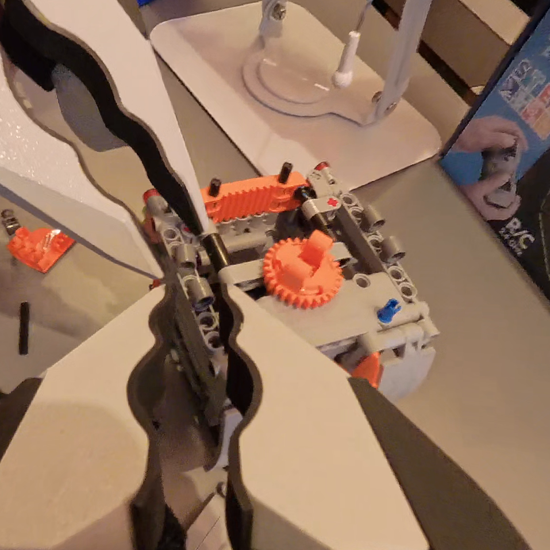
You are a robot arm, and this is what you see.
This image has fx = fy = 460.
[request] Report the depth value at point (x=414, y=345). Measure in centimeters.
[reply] 17.8
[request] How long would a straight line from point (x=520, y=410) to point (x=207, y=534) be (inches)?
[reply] 7.8
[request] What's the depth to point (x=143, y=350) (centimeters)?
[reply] 9.7
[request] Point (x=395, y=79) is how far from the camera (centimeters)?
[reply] 36.6
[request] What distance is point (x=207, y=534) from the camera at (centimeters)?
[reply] 19.4
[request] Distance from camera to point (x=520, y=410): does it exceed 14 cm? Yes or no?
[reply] yes
